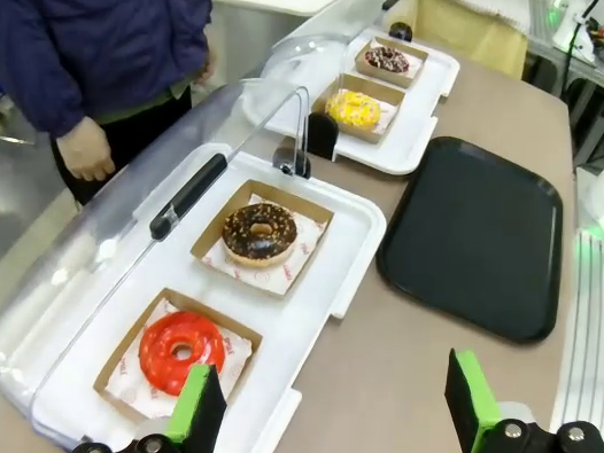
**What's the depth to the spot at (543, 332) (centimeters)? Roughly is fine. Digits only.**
47

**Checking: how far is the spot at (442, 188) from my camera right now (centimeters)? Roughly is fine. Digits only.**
63

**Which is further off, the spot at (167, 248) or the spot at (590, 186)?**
spot at (590, 186)

